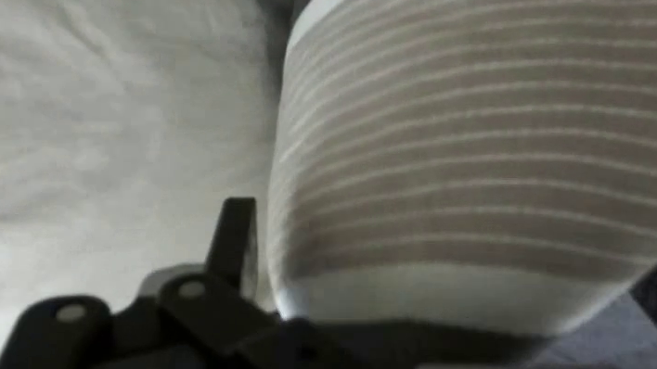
The 3D distance between the rumpled white cloth pillow at (13, 95) and the puffy gray-and-beige striped cloth pillow at (560, 105) comes to 5.8 in.
The image puts the puffy gray-and-beige striped cloth pillow at (560, 105) at a depth of 5.1 in.
The Euclidean distance from the point at (574, 251) to the point at (55, 31) measures 6.0 in.
Between the rumpled white cloth pillow at (13, 95) and the point at (505, 348), the lens is nearest to the point at (505, 348).
In this image, the depth of the point at (55, 31) is roughly 7.6 in.
Seen from the camera, the point at (581, 201) lies at a depth of 4.9 in.
The distance from the camera to the point at (624, 140) is 5.0 in.
The point at (624, 140) and the point at (505, 348) are 1.7 in apart.
